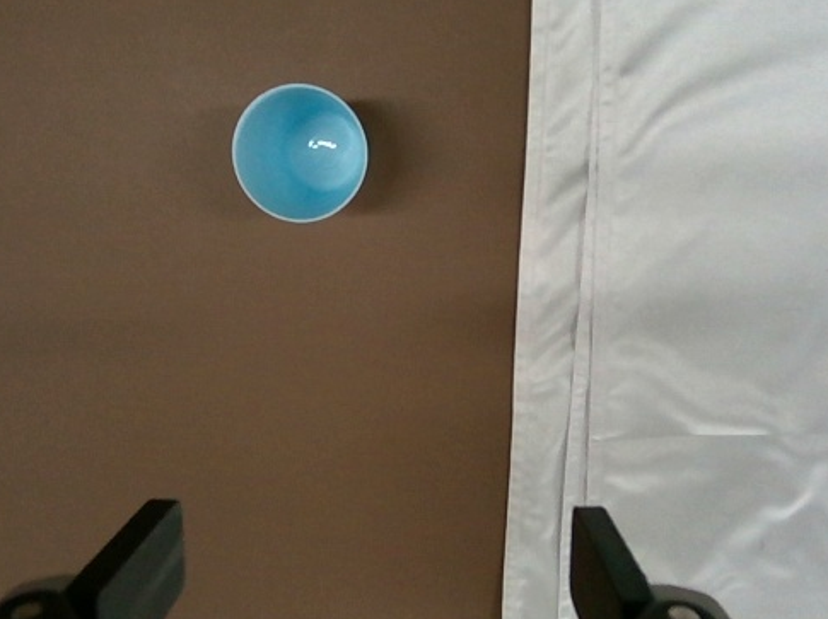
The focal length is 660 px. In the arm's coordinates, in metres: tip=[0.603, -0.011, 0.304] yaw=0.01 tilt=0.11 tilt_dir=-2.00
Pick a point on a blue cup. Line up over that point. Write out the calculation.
Blue cup: pixel (299, 138)
Where the gripper would land: (425, 294)
Offset right in the picture: about -0.083 m
Offset up in the picture: about 0.109 m
Picture right, in the arm's axes = (cos(yaw), sin(yaw)) = (cos(0.01), sin(0.01)) = (1.000, 0.010)
Picture up, in the arm's axes = (-sin(yaw), cos(yaw)) = (-0.010, 1.000)
Move = offset right * picture right + offset up * picture up = -0.083 * (1.000, 0.010) + 0.109 * (-0.010, 1.000) = (-0.084, 0.108) m
Goal = tip + move = (0.603, -0.011) + (-0.084, 0.108) = (0.519, 0.097) m
Distance to move = sqrt((-0.084)^2 + 0.108^2) = 0.137 m
Lined up before the move (within 0.02 m)? 0.137 >= 0.02, so no
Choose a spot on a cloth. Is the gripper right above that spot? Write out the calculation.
Cloth: pixel (740, 360)
Where the gripper would land: (425, 294)
Offset right in the picture: about 0.223 m
Offset up in the picture: about -0.049 m
Picture right, in the arm's axes = (cos(yaw), sin(yaw)) = (cos(0.01), sin(0.01)) = (1.000, 0.010)
Picture up, in the arm's axes = (-sin(yaw), cos(yaw)) = (-0.010, 1.000)
Move = offset right * picture right + offset up * picture up = 0.223 * (1.000, 0.010) + (-0.049) * (-0.010, 1.000) = (0.223, -0.047) m
Goal = tip + move = (0.603, -0.011) + (0.223, -0.047) = (0.826, -0.058) m
Distance to move = sqrt(0.223^2 + (-0.047)^2) = 0.228 m
Lined up (within 0.02 m)? 0.228 >= 0.02, so no
